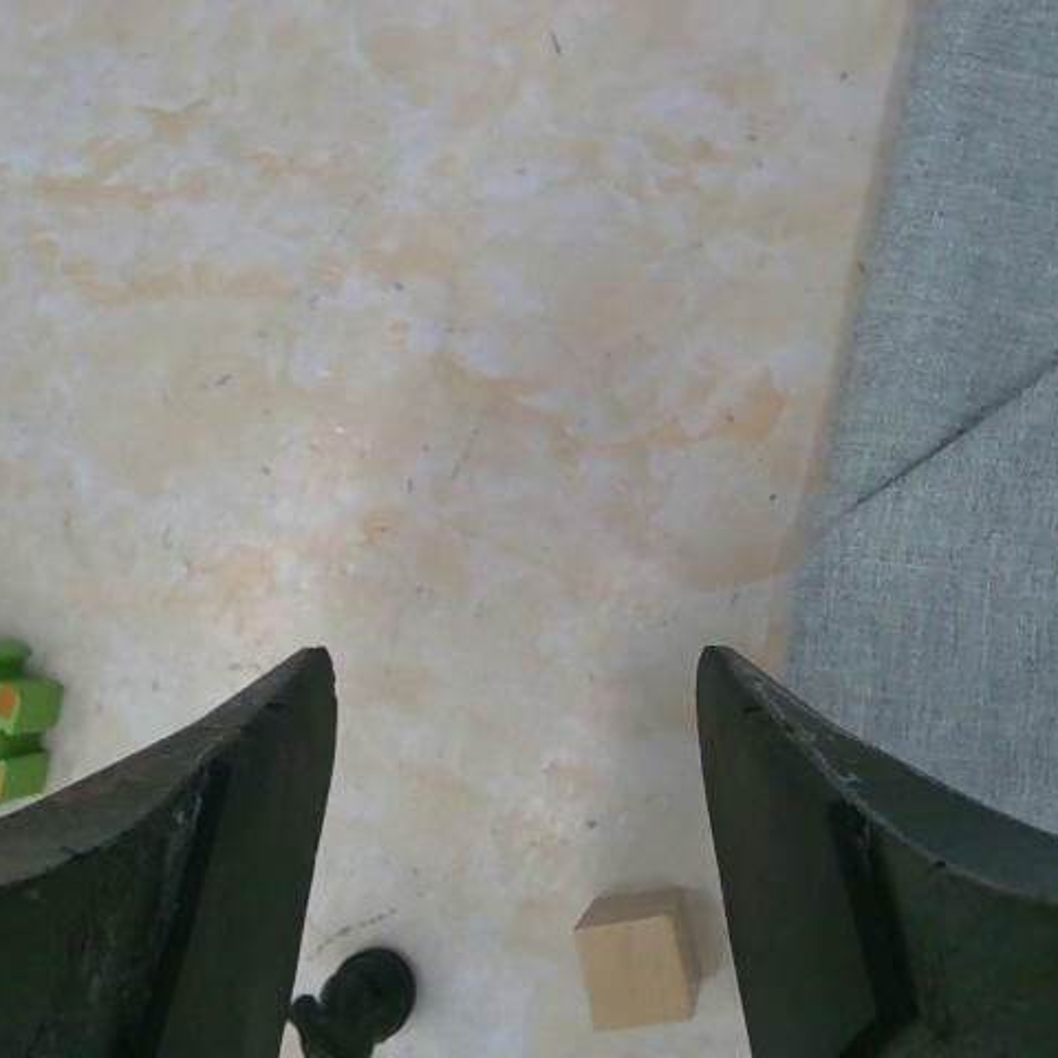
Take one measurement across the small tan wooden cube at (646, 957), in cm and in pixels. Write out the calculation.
True size ≈ 2.7 cm
Opposite edges: (581, 967), (693, 951)
Size in the image = √((693 - 581)² + (967 - 951)²) = 113 px
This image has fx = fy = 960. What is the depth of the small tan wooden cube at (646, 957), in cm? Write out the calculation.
Depth = focal length · true size / size in the image = 960 · 2.7 / 113 = 22.9 cm
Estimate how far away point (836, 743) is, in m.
0.102
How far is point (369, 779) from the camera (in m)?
0.277
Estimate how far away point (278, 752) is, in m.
0.113
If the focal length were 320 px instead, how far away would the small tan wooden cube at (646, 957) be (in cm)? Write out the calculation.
Depth = focal length · true size / size in the image = 320 · 2.7 / 113 = 7.6 cm
